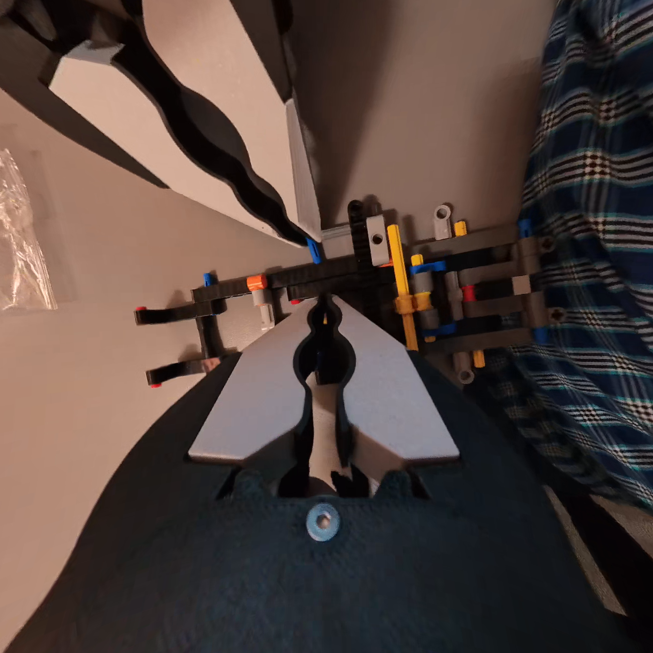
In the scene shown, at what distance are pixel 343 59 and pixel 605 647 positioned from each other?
0.700ft

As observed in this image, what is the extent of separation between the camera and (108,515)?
0.053 metres

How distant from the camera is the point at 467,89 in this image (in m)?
0.140

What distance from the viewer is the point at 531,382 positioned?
17.5cm

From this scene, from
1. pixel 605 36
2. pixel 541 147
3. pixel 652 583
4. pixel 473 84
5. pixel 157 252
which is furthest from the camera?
pixel 652 583

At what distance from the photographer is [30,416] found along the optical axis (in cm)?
19.9

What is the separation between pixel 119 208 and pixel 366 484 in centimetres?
22.5

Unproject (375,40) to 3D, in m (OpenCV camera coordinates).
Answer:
(0.025, -0.144, 0.142)

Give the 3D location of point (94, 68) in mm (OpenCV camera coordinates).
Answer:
(-69, -77, 84)

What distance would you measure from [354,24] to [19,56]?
14.1cm

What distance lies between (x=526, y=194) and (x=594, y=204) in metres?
0.048

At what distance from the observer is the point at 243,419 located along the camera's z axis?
0.072 m

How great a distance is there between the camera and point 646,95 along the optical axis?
0.240 ft

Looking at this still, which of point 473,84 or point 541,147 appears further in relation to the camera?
point 473,84

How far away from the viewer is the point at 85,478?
20.0 cm

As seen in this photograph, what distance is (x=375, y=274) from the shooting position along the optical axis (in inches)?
5.56

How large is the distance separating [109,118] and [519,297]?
17.6 centimetres

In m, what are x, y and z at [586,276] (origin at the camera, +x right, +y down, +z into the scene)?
(0.102, -0.019, 0.110)

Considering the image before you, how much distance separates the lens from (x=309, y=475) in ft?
0.574

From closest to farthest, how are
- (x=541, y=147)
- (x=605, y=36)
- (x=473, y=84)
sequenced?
(x=605, y=36), (x=541, y=147), (x=473, y=84)

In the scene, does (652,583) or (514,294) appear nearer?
(514,294)

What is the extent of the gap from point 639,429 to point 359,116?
20.1 centimetres

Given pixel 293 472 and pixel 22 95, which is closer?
pixel 22 95
